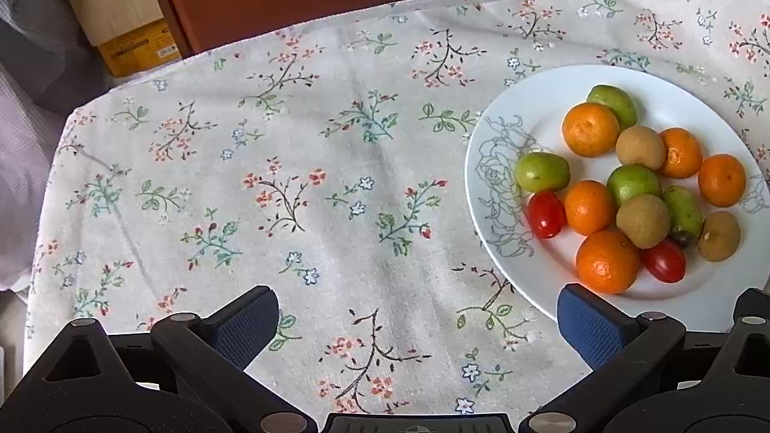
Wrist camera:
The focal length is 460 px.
Input: How far is the cardboard box seen at column 119, row 15 away from the cloth seen at column 296, row 161?
(A) 21.3 cm (B) 31.5 cm (C) 68.9 cm (D) 46.6 cm
Output: (B)
Input: Wider than 4 cm? I mean the tomato seen at column 546, row 214.
(A) Yes (B) No
Output: (B)
Input: Report the depth value at the cloth seen at column 296, row 161.
(A) 65.5 cm (B) 43.3 cm (C) 28.6 cm
Output: (C)
Input: Work out how far the cardboard box seen at column 119, row 15 is from the camera's viewpoint.
(A) 65.8 cm (B) 39.3 cm
Output: (B)
